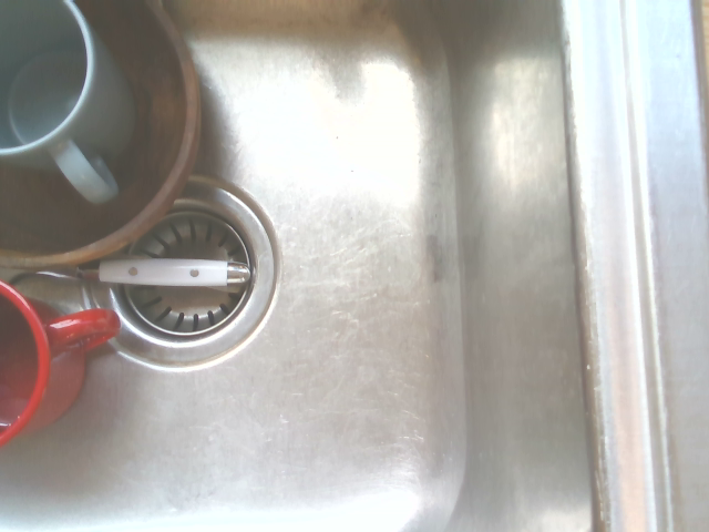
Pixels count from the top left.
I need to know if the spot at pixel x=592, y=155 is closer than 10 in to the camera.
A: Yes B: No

A

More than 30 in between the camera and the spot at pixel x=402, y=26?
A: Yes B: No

B

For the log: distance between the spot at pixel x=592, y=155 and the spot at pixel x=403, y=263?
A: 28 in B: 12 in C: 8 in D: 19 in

C

